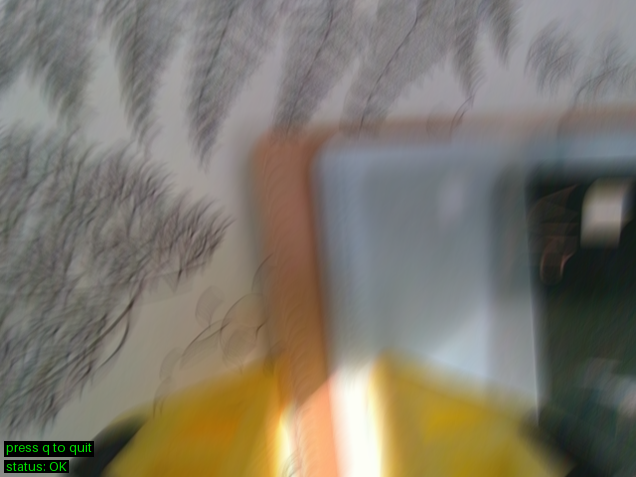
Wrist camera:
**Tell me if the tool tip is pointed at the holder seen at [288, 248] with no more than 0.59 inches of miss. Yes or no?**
No

